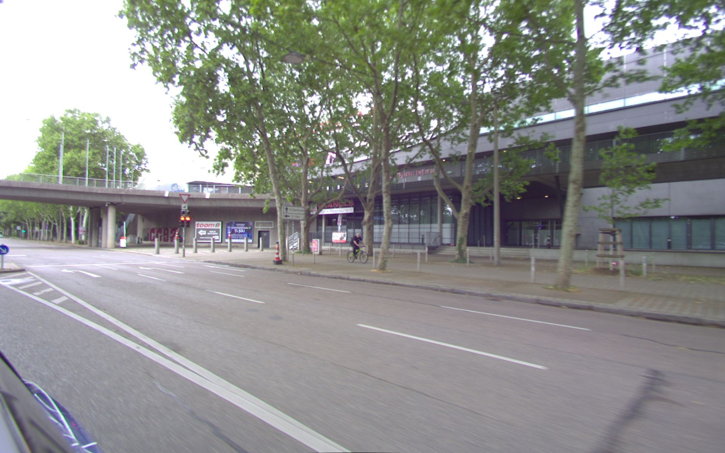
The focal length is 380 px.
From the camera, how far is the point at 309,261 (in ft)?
83.1

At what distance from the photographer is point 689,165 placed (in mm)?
20288

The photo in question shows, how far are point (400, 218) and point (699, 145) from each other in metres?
24.0

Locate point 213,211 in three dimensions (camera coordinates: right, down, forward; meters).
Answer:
(-18.52, -1.65, 48.65)

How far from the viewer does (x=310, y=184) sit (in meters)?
35.9

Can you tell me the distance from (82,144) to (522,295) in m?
65.3

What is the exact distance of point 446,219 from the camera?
3429 centimetres

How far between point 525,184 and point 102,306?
71.1 feet

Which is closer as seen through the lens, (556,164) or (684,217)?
(556,164)

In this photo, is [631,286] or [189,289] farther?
[631,286]

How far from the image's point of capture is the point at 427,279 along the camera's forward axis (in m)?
15.1

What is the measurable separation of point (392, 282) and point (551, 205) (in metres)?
27.2

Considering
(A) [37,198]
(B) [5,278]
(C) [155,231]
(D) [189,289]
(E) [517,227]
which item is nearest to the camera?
(D) [189,289]

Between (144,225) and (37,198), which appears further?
(144,225)

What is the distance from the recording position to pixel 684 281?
1443cm

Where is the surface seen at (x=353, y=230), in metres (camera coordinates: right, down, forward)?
(-0.38, 0.52, 42.12)

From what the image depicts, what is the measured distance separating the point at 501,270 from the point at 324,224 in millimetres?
27137

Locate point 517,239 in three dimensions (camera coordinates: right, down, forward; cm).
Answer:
(1593, 136, 3732)

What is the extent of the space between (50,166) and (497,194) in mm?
61098

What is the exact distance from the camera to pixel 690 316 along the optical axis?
8303 millimetres

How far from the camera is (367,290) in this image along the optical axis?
12.7m

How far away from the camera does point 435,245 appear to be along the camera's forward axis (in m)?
31.2

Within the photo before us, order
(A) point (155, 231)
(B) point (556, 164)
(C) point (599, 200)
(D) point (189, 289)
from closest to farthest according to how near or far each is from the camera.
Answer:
(D) point (189, 289) → (B) point (556, 164) → (C) point (599, 200) → (A) point (155, 231)
